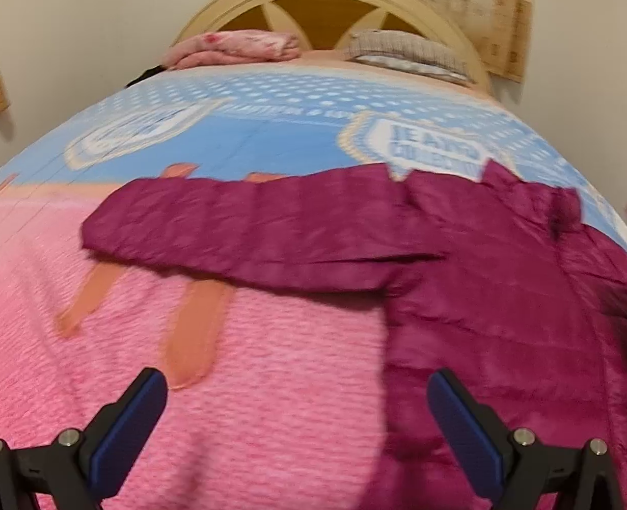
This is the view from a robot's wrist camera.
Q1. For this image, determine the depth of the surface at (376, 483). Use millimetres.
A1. 121 mm

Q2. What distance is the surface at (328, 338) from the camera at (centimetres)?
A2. 19.7 cm

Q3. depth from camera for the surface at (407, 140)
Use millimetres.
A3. 478 mm

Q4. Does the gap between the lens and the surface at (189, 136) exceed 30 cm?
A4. Yes

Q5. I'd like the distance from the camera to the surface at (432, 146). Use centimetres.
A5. 47.3 cm

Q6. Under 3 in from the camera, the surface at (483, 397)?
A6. No

